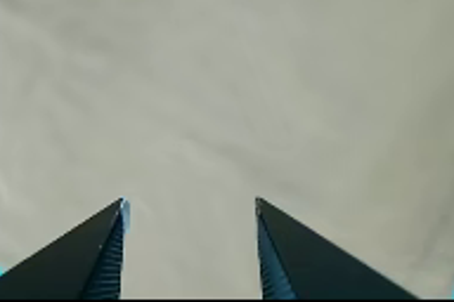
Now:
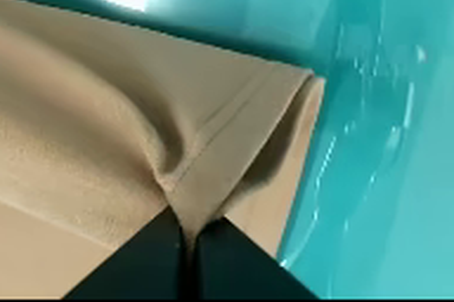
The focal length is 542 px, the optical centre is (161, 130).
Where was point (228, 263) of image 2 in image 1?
on the gripper
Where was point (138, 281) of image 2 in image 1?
on the gripper
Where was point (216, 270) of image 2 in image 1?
on the gripper
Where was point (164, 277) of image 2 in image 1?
on the gripper
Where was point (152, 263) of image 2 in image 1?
on the gripper
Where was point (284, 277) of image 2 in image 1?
on the gripper
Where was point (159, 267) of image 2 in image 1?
on the gripper
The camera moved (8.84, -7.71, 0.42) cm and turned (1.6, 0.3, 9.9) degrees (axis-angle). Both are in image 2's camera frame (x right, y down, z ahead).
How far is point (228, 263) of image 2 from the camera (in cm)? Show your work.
Match in image 1: it moves with the camera, so can't triangulate
Estimated depth ≈ 12.0 cm
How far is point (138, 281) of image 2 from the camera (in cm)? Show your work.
Match in image 1: it moves with the camera, so can't triangulate
Estimated depth ≈ 11.1 cm
